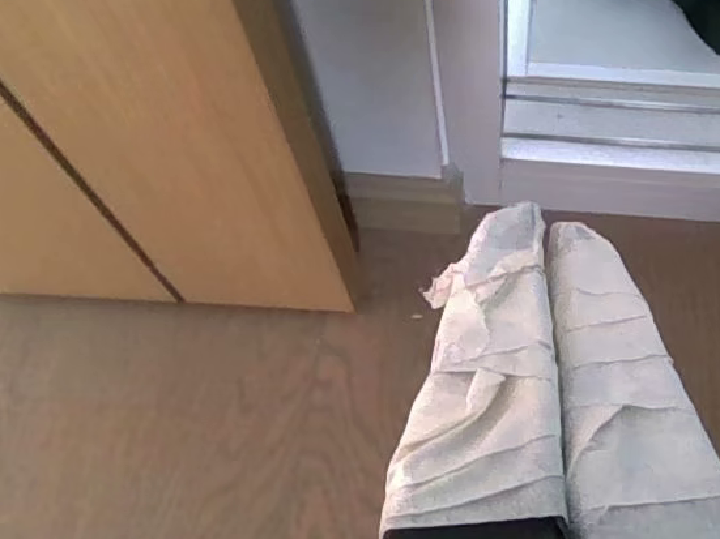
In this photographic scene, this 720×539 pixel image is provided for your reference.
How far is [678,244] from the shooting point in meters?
0.740

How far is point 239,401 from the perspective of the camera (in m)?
0.734

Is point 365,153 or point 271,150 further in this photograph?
point 365,153

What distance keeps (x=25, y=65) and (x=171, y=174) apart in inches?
4.48

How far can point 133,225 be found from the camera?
0.625 meters

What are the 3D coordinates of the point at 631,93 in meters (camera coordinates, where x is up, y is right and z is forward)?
(0.158, 0.244, 0.736)

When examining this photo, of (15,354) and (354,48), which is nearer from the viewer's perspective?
(354,48)

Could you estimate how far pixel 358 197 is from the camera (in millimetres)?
755

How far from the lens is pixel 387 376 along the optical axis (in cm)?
72.6

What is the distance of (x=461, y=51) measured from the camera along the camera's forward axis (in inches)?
23.26

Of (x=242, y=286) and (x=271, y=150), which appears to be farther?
(x=242, y=286)

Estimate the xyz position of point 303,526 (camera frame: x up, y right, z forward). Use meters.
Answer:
(-0.206, -0.043, 0.683)

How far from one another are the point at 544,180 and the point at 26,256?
1.418 feet

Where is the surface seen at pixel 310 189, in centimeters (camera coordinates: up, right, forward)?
(5.2, -3.1, 55.9)

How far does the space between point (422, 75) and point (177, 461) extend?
0.374 m

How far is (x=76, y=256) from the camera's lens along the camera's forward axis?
683 mm

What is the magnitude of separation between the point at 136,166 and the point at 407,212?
28.2cm

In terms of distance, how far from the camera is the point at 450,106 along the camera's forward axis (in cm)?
64.9

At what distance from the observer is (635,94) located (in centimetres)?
73.6

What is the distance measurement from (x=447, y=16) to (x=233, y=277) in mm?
270

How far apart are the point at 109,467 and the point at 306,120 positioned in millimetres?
364
